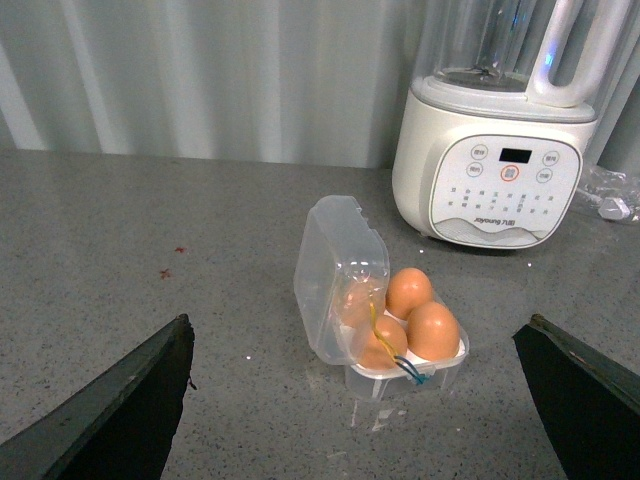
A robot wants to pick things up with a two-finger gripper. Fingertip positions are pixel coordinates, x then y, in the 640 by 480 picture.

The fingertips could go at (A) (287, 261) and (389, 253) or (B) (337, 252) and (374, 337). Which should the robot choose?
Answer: A

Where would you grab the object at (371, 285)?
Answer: [[286, 267], [402, 270]]

